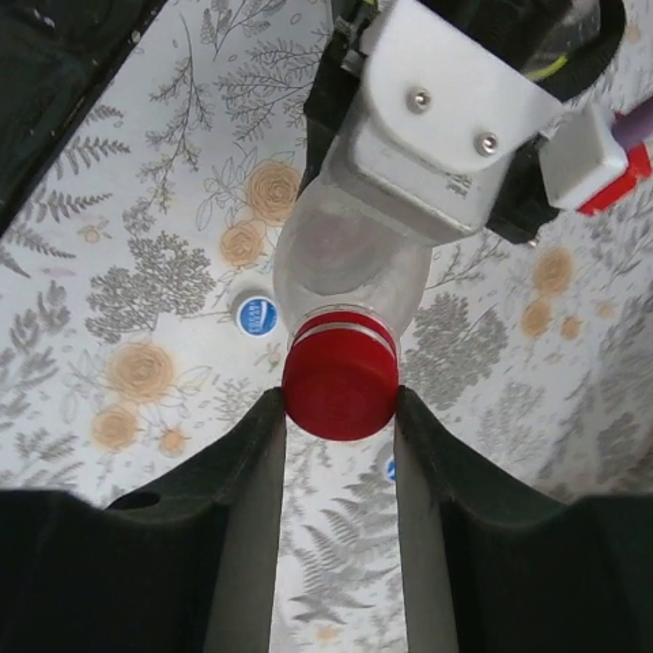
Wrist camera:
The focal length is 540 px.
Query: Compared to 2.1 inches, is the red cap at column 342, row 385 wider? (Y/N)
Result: N.
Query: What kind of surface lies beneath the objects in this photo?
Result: A light surface with a botanical print
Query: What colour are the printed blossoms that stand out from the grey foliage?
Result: Pale orange
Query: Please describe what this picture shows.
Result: Two dark gripper fingers hold the red cap of a translucent bottle, while a white and black mechanical device is positioned at the bottle's other end above a floral-patterned surface.
